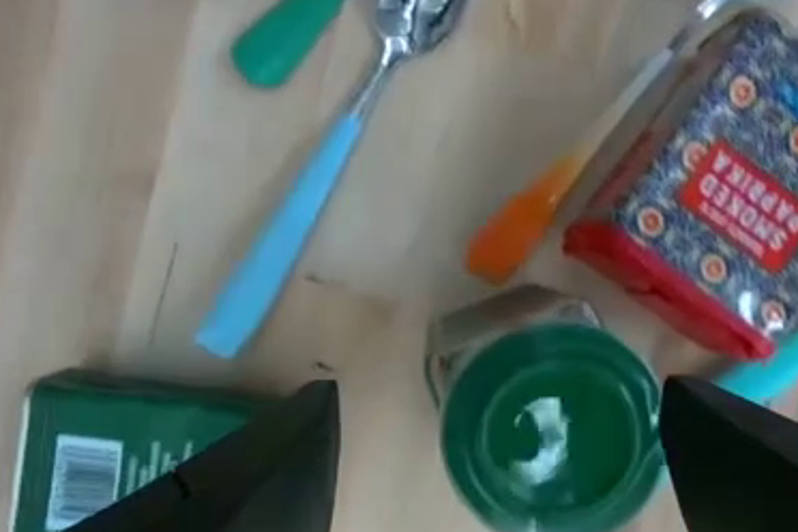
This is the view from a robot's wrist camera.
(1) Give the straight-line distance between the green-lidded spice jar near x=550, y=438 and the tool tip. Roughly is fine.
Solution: 3 cm
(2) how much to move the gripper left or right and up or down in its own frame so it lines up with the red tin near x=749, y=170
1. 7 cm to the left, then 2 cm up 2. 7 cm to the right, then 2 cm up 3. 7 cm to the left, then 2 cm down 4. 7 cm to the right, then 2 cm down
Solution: 2.
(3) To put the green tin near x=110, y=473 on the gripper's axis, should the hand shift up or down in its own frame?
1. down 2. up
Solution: 1.
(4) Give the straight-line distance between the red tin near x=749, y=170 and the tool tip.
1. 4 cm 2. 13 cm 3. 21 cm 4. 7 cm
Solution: 2.
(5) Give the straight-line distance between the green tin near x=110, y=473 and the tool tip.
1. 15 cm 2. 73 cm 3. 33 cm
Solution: 1.
